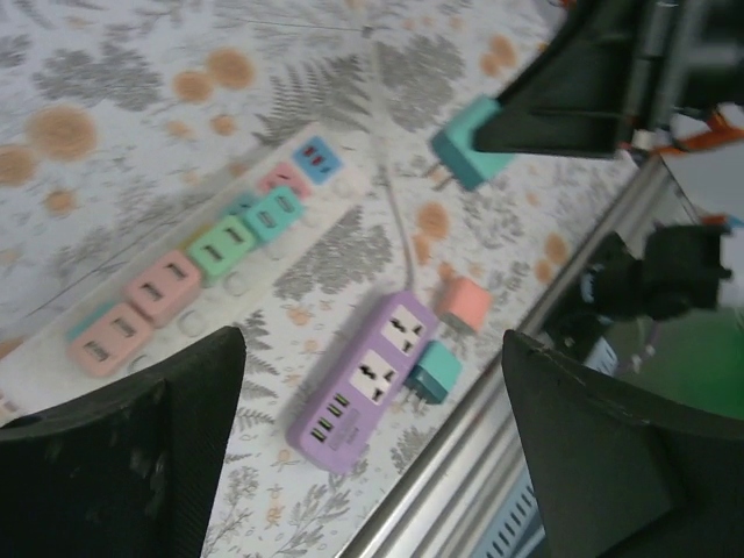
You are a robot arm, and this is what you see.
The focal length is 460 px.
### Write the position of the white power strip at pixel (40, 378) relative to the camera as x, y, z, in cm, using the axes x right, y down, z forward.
[-19.5, 5.9, 26.8]

